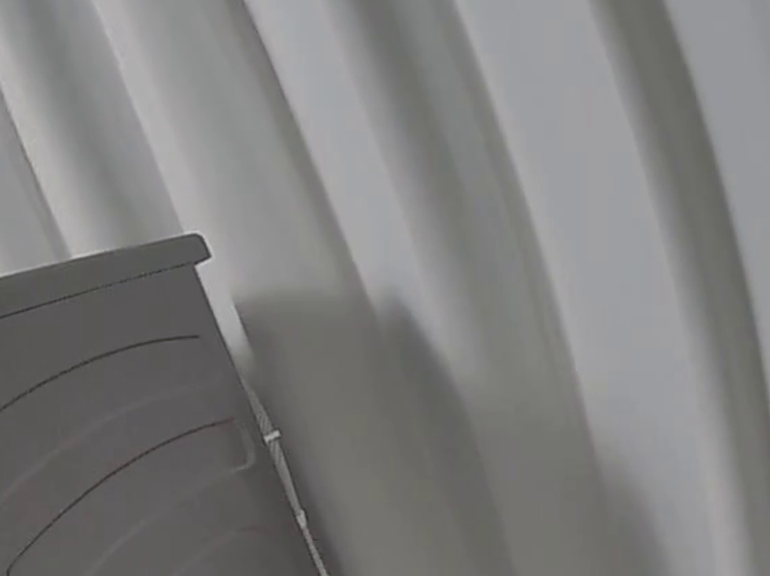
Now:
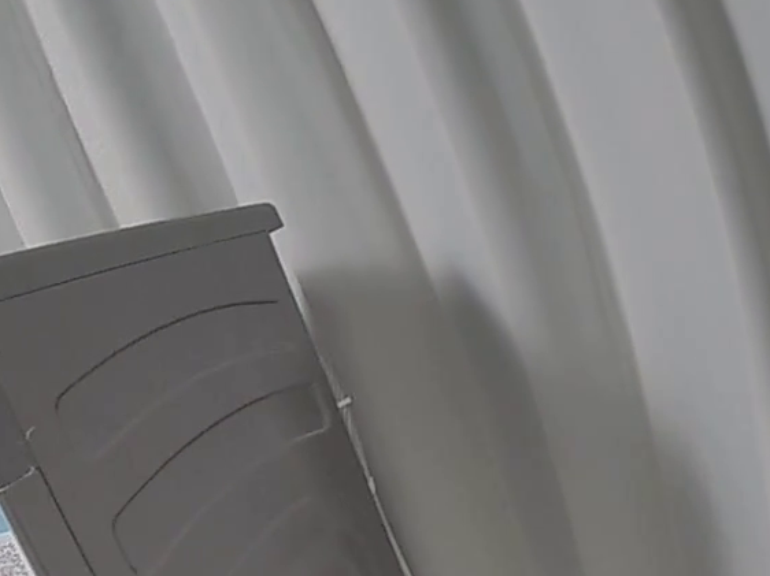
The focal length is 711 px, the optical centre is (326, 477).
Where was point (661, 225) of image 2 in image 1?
[602, 253]
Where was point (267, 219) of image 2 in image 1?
[195, 251]
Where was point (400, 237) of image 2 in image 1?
[341, 264]
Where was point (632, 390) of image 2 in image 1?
[576, 421]
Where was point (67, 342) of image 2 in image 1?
out of view
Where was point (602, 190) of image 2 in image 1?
[544, 217]
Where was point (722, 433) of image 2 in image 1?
[666, 465]
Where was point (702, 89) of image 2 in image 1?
[642, 114]
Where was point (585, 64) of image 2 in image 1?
[525, 89]
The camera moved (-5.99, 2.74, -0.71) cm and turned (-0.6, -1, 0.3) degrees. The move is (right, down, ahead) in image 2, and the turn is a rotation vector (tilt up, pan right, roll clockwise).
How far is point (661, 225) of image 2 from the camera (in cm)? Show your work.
In image 1: (602, 253)
Lens distortion: too large to triangulate
Depth by eye ≈ 69.0 cm
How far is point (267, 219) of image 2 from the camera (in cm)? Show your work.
In image 1: (195, 251)
Lens distortion: too large to triangulate
Depth by eye ≈ 65.8 cm
